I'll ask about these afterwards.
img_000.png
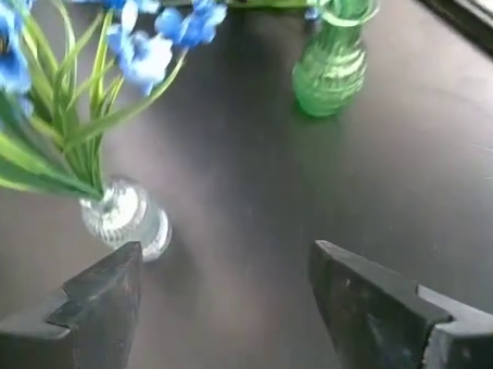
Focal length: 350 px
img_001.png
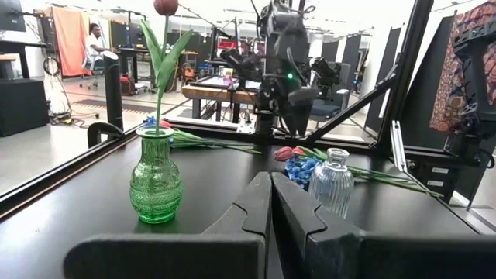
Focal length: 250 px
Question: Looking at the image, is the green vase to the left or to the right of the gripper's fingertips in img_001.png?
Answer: left

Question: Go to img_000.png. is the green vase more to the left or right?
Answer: right

